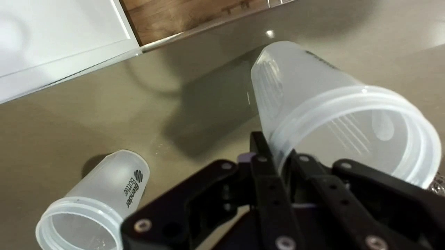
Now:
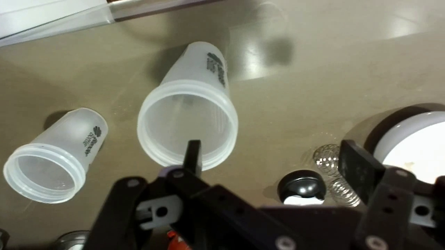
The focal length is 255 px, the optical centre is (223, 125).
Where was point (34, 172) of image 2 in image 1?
[70, 231]
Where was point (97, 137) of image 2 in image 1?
[139, 183]
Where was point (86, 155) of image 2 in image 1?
[128, 206]
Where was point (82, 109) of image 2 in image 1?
[121, 152]
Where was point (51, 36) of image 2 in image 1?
[86, 74]
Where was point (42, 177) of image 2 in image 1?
[79, 237]
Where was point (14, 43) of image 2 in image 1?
[48, 87]
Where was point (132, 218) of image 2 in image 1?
on the gripper
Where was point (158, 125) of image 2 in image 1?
hidden
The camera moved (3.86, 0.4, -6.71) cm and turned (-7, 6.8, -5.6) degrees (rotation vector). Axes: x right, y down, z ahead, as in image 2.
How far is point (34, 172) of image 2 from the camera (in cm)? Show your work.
Match in image 1: (70, 231)
Lens distortion: small
Without the rotation = (70, 231) rotated by (7, -6.8, 5.6) degrees = (24, 186)
Parallax in y = 186 − 172 = 14 px
Pixels from centre = 186 − 125 = 61 px
Depth = (focal length × move down − pixels from centre × move ahead) / parallax = (255 × 0.4 − 61 × (-6.71)) / 14 = (102 − (-409.31)) / 14 = 511.31 / 14 = 36.5 cm
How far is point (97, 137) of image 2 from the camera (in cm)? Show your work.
Match in image 1: (139, 183)
Lens distortion: small
Without the rotation = (139, 183) rotated by (7, -6.8, 5.6) degrees = (102, 143)
Parallax in y = 143 − 137 = 6 px, too small to triangulate
Depth ≈ 40.2 cm
